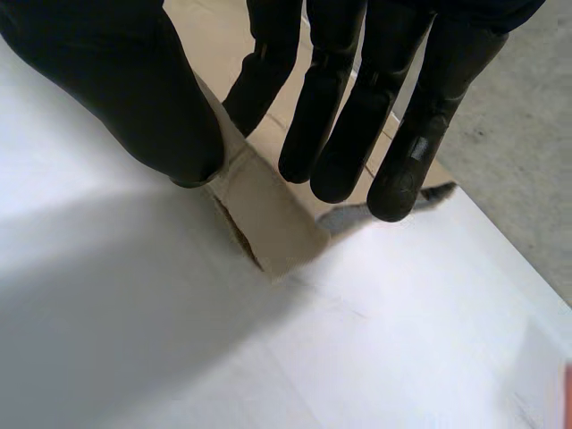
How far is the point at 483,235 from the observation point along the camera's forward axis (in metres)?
0.49

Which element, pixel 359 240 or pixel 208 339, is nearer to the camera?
pixel 208 339

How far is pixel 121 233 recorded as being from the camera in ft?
0.48

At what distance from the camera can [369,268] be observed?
9.68 inches

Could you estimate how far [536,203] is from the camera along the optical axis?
53.9 cm

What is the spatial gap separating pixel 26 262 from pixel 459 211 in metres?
0.50

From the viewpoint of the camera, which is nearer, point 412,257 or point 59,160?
point 59,160

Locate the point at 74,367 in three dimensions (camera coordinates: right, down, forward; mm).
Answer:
(-65, 49, 109)

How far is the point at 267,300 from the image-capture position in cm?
17.3

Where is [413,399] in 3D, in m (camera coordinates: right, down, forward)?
(0.071, 0.103, 0.191)

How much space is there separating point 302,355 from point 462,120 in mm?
545

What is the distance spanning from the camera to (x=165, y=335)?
0.13 meters

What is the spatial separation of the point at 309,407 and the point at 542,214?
21.81 inches

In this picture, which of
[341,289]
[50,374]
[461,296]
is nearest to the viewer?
[50,374]

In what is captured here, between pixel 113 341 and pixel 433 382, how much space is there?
0.18 metres

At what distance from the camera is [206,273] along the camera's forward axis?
16.1cm

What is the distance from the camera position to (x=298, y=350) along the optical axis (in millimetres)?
165

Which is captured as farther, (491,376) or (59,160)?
(491,376)

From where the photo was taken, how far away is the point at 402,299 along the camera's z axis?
0.808ft

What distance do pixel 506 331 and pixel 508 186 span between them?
1.048 ft

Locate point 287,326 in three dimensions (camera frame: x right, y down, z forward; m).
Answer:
(0.002, 0.056, 0.170)

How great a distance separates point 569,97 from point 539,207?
0.16m

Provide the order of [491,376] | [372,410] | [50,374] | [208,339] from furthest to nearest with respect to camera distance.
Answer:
[491,376] → [372,410] → [208,339] → [50,374]
